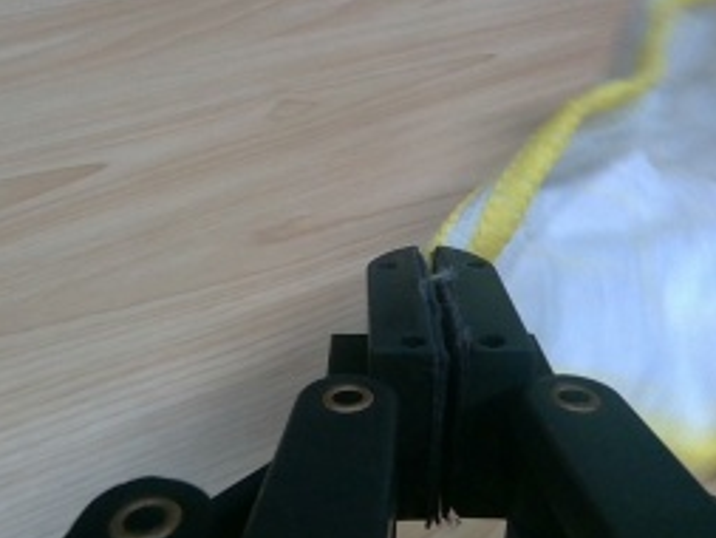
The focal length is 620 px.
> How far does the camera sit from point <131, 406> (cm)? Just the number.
16.3
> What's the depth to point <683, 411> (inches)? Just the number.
6.4
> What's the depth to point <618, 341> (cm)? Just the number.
17.0
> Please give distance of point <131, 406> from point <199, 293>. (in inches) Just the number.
1.6
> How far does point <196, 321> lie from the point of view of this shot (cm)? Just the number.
18.1
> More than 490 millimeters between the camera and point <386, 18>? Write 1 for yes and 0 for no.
0
